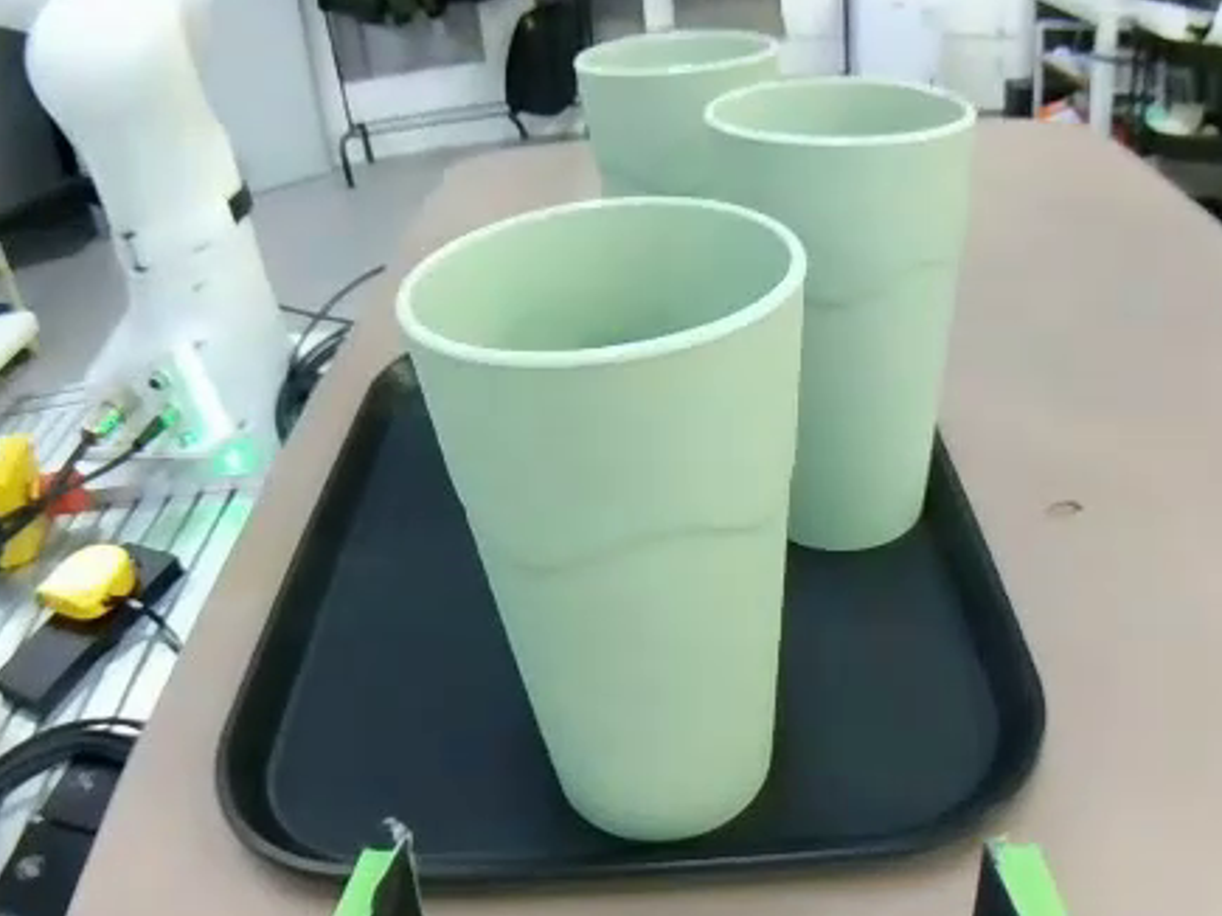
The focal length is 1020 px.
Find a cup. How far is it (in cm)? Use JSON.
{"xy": [596, 487], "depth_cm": 19.5}
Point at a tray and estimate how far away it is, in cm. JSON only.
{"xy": [383, 706], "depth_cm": 33.6}
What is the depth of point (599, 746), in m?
0.26
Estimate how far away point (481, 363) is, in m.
0.18
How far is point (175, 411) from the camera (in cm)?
72.6
